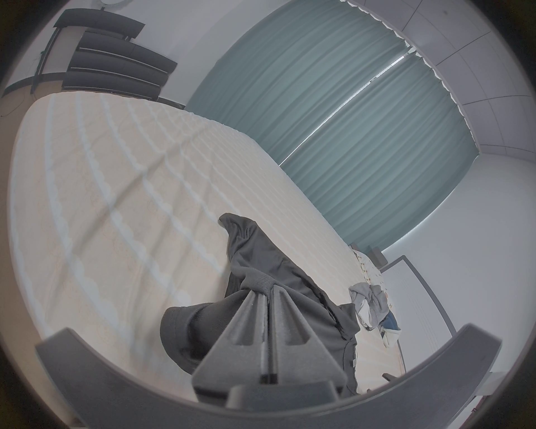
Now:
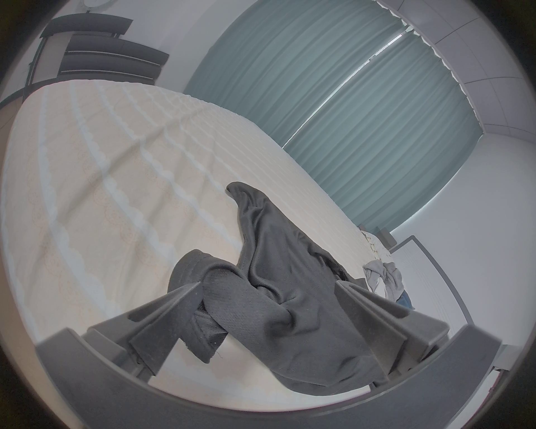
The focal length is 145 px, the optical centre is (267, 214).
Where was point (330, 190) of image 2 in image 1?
[324, 209]
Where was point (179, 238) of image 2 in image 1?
[176, 269]
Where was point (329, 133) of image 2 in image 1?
[326, 153]
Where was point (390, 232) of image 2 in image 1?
[382, 251]
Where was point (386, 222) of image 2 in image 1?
[379, 241]
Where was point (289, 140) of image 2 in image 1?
[287, 157]
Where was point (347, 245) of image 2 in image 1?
[334, 267]
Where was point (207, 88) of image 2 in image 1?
[211, 100]
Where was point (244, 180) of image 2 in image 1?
[236, 209]
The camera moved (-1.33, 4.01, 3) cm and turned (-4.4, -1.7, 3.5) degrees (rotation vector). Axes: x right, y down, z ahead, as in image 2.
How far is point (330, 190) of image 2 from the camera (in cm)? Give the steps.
In image 1: (324, 209)
Lens distortion: small
Corrected for the turn = (324, 209) rotated by (4.4, 1.7, -3.5) degrees = (329, 194)
Shift in y = 194 - 190 = 4 px, too small to triangulate
Estimated depth: about 155.1 cm
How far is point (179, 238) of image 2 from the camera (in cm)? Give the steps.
In image 1: (176, 269)
Lens distortion: too large to triangulate
Estimated depth: about 14.3 cm
